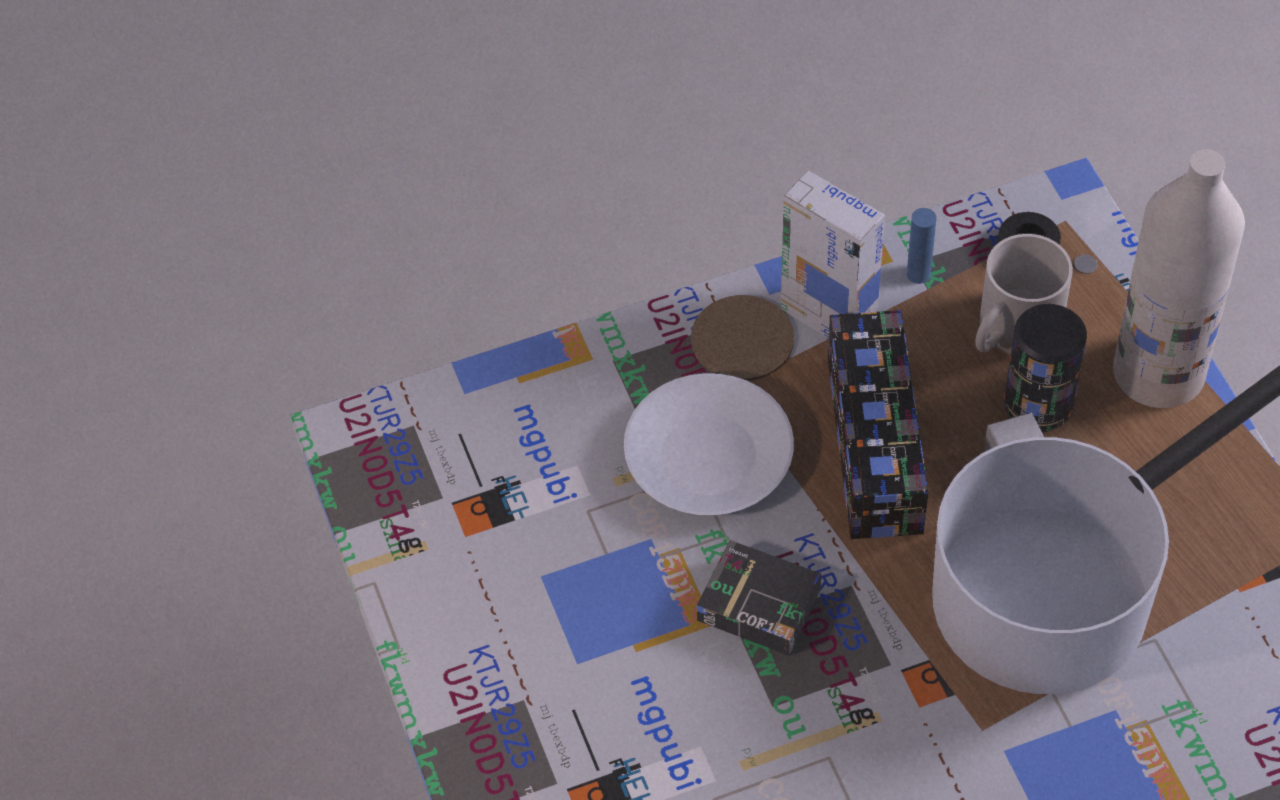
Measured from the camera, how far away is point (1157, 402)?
2486 millimetres

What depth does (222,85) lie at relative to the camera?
371.0cm

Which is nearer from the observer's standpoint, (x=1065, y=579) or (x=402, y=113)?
(x=1065, y=579)

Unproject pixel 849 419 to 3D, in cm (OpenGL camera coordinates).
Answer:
(19.2, -1.8, -240.9)

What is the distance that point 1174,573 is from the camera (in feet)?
7.84

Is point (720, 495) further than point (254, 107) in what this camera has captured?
No

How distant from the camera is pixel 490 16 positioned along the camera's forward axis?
12.366 feet

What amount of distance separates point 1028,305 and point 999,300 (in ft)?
0.10

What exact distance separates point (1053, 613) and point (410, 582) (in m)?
0.58

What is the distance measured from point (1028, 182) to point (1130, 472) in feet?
1.44

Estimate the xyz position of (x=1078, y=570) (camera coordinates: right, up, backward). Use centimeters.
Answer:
(39.9, -15.5, -239.0)

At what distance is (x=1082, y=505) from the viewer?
7.890ft

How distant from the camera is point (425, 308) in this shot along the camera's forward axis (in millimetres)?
3478

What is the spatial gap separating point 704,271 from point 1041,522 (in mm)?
1151

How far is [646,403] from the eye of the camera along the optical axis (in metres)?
2.49

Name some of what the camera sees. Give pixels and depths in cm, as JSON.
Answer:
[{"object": "mug", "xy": [1020, 285], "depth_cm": 256.8}]

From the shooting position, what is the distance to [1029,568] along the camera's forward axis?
2.39m
